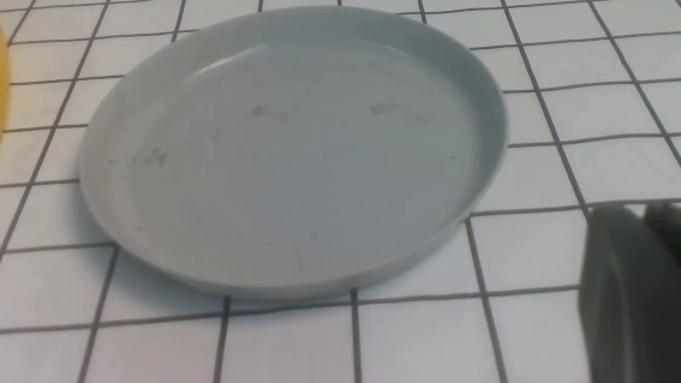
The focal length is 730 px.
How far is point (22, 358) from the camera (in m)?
0.259
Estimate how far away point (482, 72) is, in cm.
35.0
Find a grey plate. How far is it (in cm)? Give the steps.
Pixel: (290, 141)
Edges: (79, 152), (503, 152)
Span in pixels = 503 - 79 = 424 px
Real span ≈ 18.5 cm
Distance = focal length × real span / span in pixels = 730 × 18.5 / 424 = 31.9 cm
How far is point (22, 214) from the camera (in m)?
0.315
